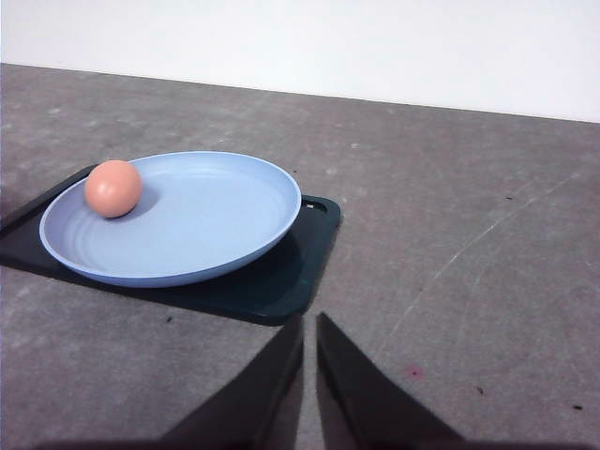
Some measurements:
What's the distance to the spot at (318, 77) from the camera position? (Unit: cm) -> 69.1 centimeters.
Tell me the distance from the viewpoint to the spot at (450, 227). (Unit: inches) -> 15.2 inches.
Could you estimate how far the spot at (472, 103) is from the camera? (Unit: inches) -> 26.3 inches.
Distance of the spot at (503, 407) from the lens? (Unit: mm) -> 236 millimeters.
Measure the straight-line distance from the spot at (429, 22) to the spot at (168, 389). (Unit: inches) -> 23.5 inches.
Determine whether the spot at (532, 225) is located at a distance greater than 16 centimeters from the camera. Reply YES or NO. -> YES.
